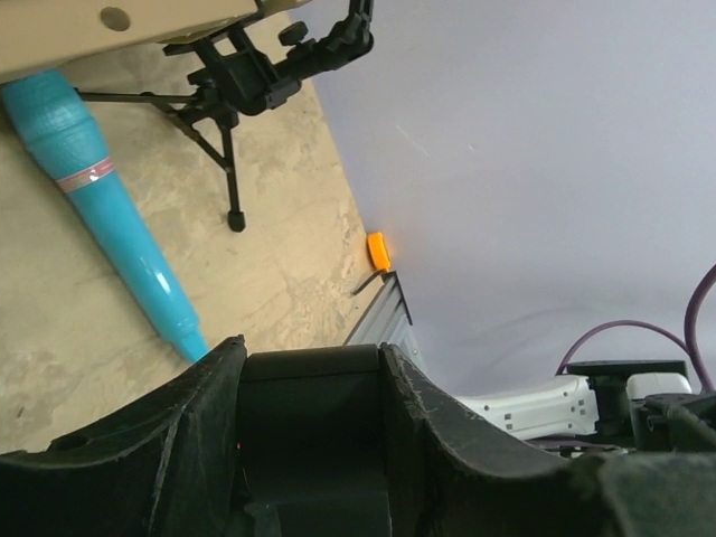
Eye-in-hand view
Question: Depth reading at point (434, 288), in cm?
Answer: 77.3 centimeters

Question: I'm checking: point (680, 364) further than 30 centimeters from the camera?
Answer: yes

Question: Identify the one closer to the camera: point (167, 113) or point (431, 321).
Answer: point (167, 113)

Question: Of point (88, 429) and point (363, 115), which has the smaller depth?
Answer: point (88, 429)

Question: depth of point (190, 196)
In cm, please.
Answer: 42.7 centimeters

